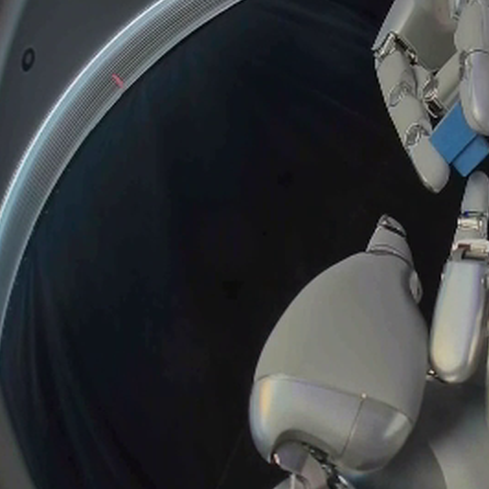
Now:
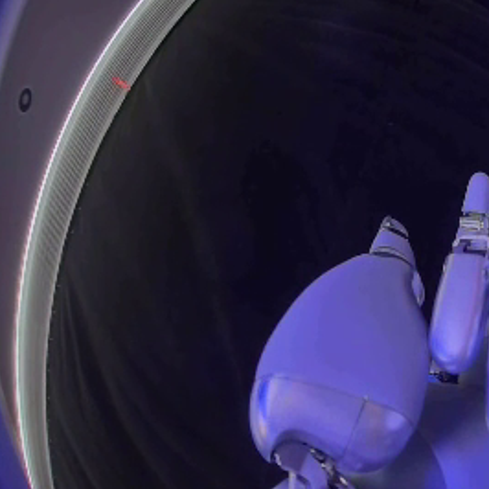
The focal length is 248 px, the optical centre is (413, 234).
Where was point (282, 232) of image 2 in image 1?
[245, 295]
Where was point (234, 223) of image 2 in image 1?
[200, 271]
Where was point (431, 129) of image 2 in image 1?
[403, 222]
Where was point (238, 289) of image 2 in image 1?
[195, 338]
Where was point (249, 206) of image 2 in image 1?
[217, 259]
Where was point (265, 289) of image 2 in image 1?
[222, 347]
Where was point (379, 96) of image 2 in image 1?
[358, 179]
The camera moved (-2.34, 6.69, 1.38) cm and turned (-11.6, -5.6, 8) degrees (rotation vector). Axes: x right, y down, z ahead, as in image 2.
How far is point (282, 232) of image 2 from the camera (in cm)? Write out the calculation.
Same point in image 1: (245, 295)
Lens distortion: too large to triangulate
Estimated depth ≈ 58.3 cm
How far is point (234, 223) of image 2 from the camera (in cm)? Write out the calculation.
Same point in image 1: (200, 271)
Lens distortion: too large to triangulate
Estimated depth ≈ 56.7 cm
